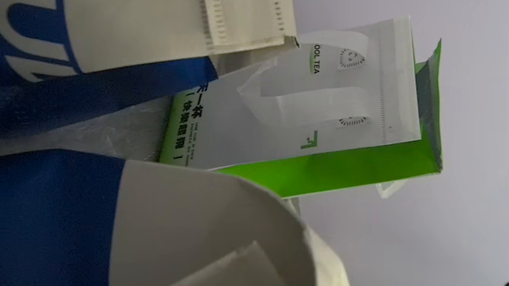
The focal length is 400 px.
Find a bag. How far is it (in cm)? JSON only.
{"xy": [318, 120], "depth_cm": 31.3}
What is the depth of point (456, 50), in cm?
66.9
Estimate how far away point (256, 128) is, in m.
0.354
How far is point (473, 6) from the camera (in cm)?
65.7
